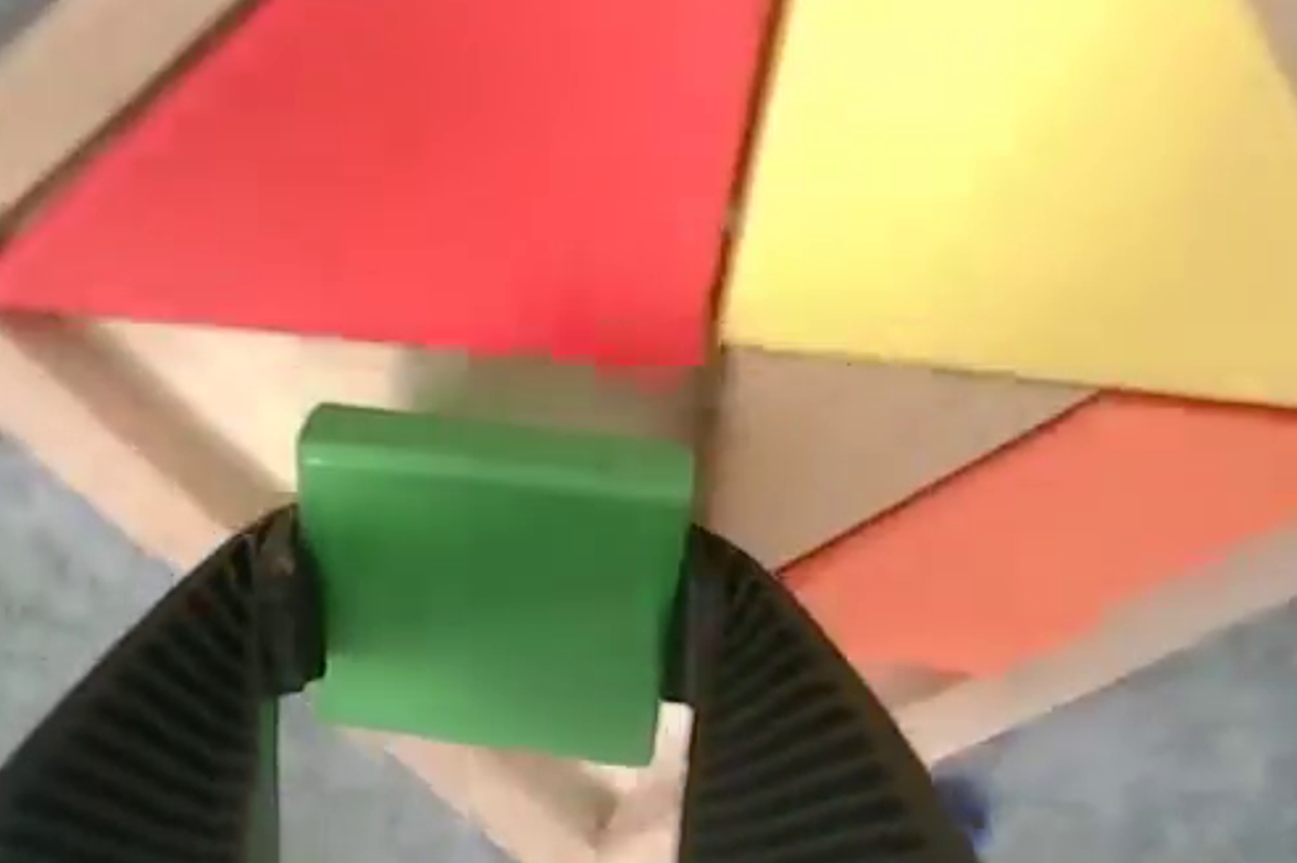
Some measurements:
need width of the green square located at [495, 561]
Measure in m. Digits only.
0.03

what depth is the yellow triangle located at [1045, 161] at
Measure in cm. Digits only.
10

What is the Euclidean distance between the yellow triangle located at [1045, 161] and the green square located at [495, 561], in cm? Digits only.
6

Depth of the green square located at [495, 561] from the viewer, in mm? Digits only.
111

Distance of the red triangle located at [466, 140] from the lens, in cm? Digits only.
11

